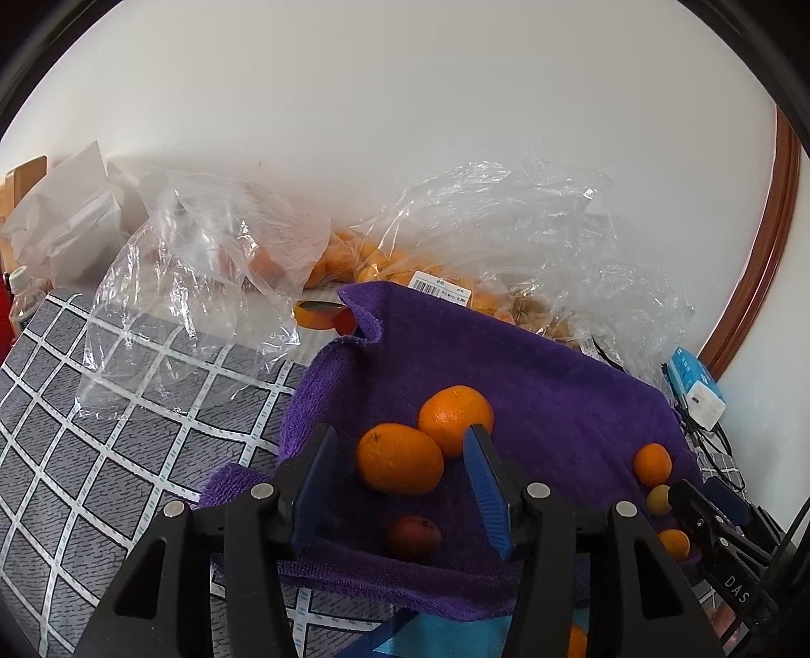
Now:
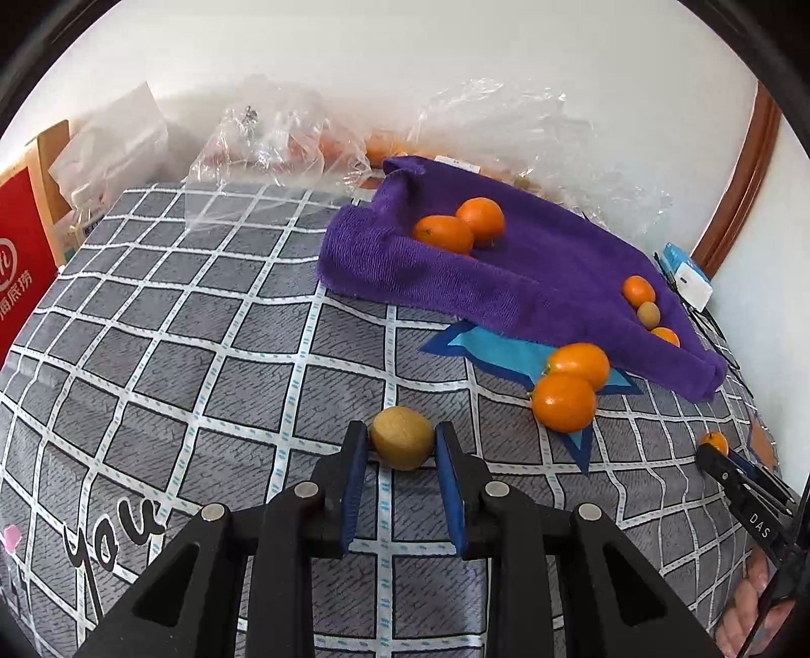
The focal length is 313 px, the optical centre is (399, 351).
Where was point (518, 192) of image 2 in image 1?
[518, 331]
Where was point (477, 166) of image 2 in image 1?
[466, 291]
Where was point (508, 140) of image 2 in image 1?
[510, 246]
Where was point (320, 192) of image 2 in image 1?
[241, 349]
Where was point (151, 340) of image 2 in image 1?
[51, 567]
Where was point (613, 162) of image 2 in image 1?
[634, 270]
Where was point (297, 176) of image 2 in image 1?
[215, 320]
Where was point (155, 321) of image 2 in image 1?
[51, 542]
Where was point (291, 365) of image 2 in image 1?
out of view
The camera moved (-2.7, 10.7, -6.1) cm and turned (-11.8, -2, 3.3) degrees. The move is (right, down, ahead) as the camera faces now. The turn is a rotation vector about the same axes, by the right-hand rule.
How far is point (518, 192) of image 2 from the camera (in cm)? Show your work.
Same point in image 1: (518, 331)
Lens distortion: too large to triangulate
Depth by eye ~ 29.8 cm
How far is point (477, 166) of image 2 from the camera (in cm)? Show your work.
Same point in image 1: (466, 291)
Lens distortion: too large to triangulate
Depth by eye ~ 32.4 cm
